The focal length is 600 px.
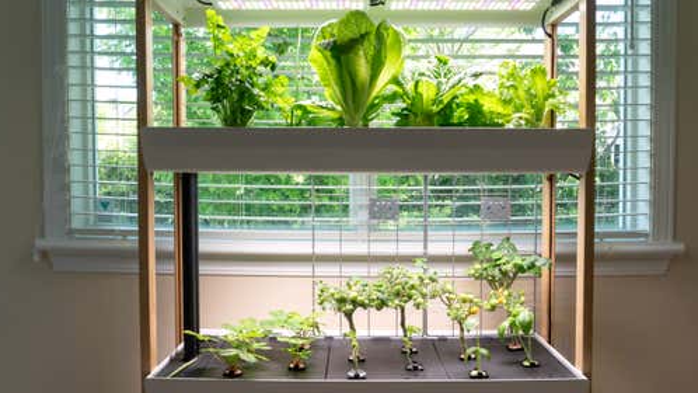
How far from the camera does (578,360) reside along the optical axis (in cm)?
131

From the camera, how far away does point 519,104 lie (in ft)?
4.48

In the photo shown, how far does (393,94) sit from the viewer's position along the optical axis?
1412 mm

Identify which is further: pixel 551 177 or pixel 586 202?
pixel 551 177

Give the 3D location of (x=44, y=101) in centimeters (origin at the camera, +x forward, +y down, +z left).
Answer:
(174, -27, 87)

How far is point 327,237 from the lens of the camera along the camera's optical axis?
1774mm

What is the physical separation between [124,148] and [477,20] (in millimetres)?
1060

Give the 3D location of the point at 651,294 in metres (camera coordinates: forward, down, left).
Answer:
(1.71, 0.28, -0.88)

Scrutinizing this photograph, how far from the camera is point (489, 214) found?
1.55 metres

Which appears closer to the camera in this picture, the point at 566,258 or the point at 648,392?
the point at 566,258

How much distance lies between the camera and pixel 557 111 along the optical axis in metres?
1.41

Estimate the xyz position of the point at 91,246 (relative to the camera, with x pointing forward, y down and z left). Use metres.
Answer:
(1.72, 0.14, 0.72)

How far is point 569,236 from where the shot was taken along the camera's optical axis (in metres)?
1.44

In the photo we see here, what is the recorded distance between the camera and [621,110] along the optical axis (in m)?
1.74

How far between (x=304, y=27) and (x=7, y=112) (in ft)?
2.90

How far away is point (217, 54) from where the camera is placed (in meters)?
1.41

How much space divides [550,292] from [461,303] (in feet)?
0.97

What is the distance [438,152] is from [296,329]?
54 centimetres

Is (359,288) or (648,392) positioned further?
(648,392)

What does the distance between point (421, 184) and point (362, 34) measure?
0.56m

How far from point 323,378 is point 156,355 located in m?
0.39
